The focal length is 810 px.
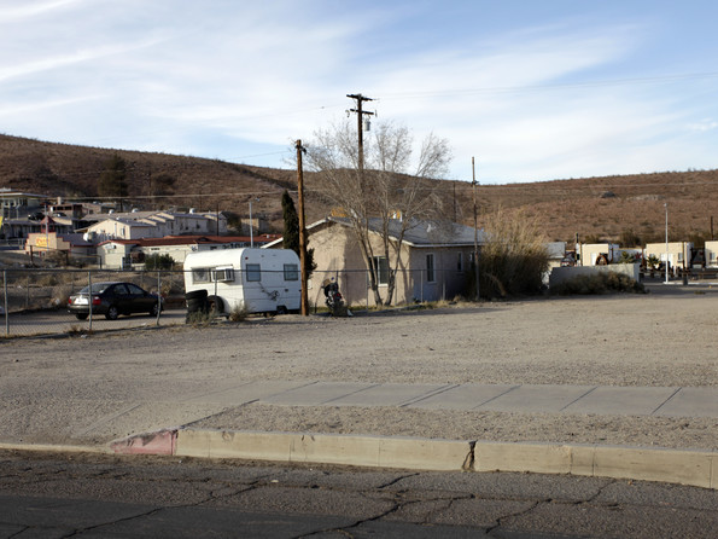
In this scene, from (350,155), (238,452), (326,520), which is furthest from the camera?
(350,155)

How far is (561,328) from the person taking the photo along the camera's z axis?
886 inches

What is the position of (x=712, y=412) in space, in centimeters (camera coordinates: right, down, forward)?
(393, 159, 902)

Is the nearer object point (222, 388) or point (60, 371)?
point (222, 388)

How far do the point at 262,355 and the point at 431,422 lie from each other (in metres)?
8.47

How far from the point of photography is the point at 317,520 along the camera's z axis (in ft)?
20.2

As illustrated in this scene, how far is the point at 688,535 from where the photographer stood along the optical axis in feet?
18.3

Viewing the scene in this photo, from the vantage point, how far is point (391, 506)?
653 centimetres

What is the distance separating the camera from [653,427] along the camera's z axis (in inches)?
328

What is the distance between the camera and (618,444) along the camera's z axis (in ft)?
25.0

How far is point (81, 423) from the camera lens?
34.0 ft

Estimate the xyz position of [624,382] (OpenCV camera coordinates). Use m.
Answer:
(3.74, 1.59, 11.44)

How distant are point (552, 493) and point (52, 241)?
209ft

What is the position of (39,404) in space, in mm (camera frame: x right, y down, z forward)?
(-4588, 1930, 11572)

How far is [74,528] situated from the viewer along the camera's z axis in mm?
5998

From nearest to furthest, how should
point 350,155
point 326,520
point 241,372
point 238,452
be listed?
point 326,520 < point 238,452 < point 241,372 < point 350,155

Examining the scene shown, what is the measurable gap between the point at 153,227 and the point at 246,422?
223 feet

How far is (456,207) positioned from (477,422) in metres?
37.4

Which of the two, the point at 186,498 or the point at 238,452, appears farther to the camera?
the point at 238,452

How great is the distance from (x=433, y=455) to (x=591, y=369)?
19.0ft

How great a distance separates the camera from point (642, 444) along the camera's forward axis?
7581 mm

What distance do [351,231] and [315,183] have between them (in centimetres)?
296
